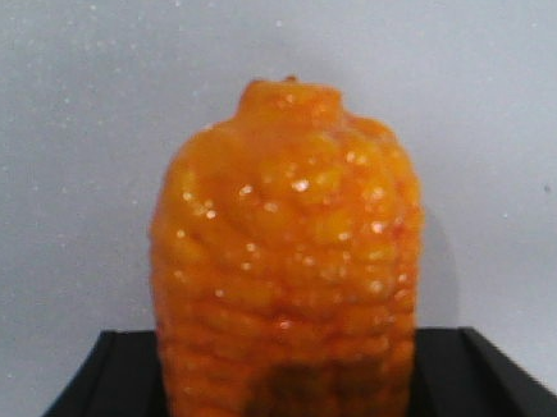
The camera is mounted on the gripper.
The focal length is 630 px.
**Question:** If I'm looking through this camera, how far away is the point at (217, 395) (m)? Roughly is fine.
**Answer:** Looks like 0.09 m.

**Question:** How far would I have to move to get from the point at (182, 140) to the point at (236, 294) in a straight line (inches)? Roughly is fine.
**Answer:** Somewhere around 2 in.

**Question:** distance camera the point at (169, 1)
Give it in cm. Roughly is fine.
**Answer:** The camera is 13 cm from the point at (169, 1).

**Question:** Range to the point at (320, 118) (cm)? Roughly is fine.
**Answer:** The depth is 9 cm.

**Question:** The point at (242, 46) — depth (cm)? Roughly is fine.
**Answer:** Approximately 13 cm.

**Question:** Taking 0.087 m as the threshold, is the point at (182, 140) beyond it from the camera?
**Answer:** Yes.

